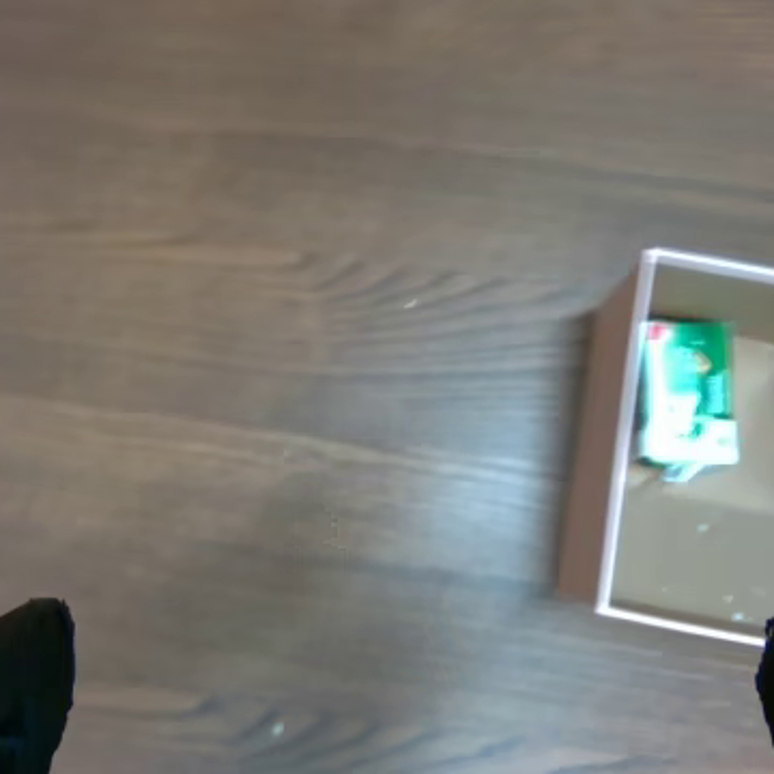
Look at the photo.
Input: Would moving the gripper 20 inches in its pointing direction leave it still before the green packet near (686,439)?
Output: no
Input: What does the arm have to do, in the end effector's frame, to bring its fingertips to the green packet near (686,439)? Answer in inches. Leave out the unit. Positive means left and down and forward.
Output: [-6.2, 5.4, 11.4]
